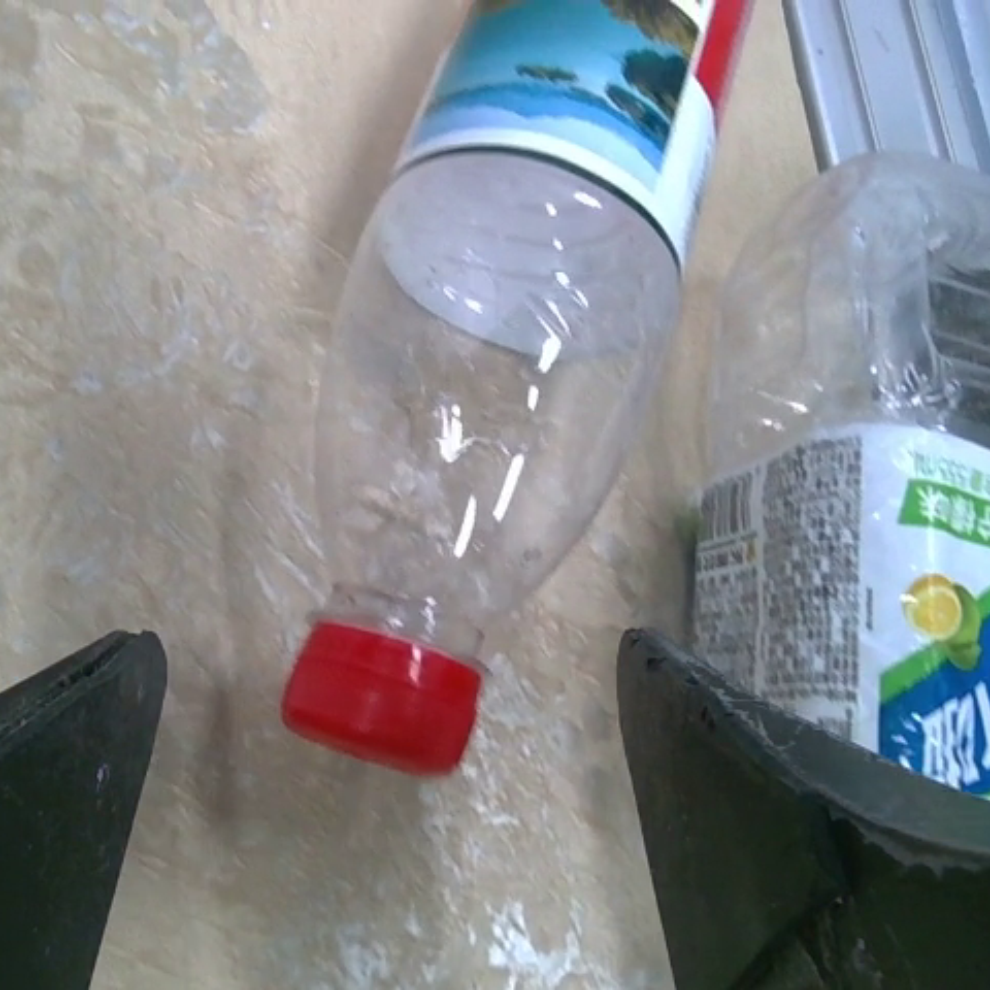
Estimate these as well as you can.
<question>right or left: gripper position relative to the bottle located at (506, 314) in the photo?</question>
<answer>left</answer>
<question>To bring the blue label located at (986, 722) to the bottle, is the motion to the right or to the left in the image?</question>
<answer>left</answer>
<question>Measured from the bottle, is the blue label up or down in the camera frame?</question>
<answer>down</answer>
